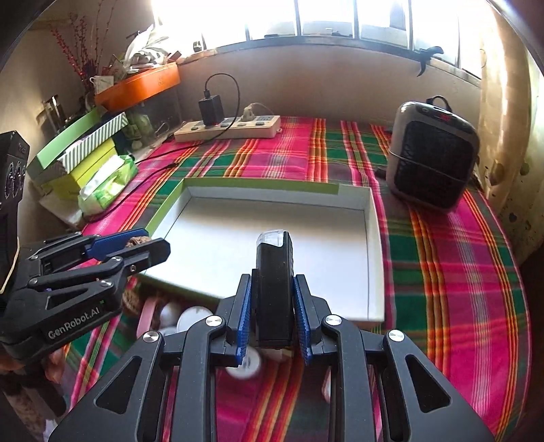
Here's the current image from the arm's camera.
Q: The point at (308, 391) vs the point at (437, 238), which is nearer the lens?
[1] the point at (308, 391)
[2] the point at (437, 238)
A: 1
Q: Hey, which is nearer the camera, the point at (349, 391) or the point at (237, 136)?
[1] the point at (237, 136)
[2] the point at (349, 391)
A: 2
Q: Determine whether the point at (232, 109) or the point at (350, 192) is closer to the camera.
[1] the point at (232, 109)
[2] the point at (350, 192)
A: 2
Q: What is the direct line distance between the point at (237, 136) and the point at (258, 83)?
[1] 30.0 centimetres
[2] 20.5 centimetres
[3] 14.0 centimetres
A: 2
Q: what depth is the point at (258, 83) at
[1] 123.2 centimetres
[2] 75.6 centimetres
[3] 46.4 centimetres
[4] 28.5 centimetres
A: 3
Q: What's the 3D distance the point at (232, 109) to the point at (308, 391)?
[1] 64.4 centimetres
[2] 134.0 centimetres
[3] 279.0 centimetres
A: 1
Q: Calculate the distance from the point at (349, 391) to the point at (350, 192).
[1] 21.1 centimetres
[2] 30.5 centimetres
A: 1
